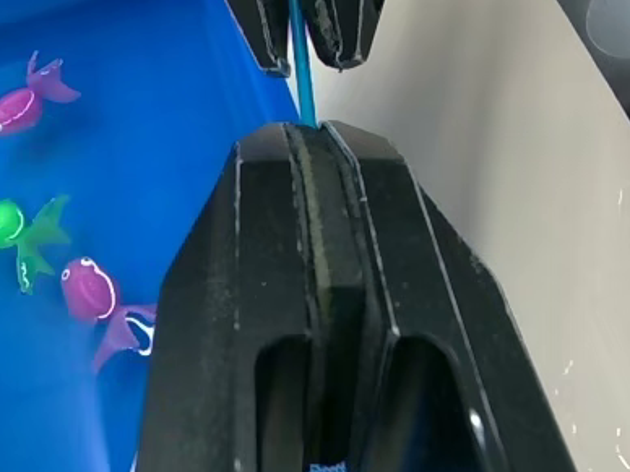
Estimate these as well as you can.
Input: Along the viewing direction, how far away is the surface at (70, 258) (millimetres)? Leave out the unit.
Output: 217
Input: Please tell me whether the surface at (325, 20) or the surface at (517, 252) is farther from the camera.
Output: surface at (517, 252)
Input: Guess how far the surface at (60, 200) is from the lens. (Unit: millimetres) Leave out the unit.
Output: 222
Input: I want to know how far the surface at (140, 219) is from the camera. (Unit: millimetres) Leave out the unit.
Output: 222
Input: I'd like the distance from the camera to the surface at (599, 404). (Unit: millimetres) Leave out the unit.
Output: 218
